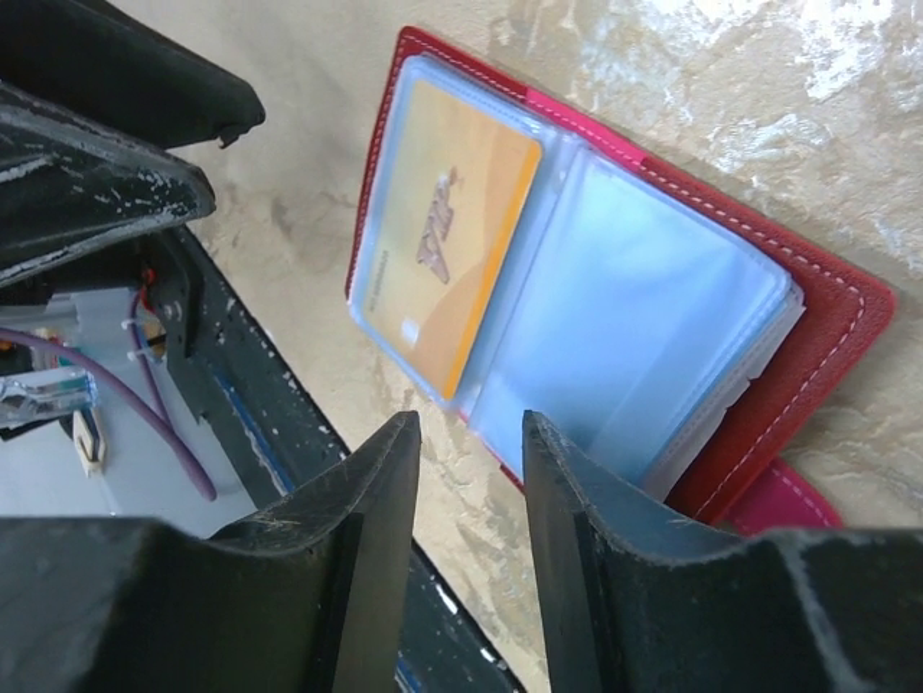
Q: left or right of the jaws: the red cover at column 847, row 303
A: right
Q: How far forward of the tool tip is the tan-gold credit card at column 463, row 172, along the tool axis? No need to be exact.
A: The tan-gold credit card at column 463, row 172: 6 centimeters.
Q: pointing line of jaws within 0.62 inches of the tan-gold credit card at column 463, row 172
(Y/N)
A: N
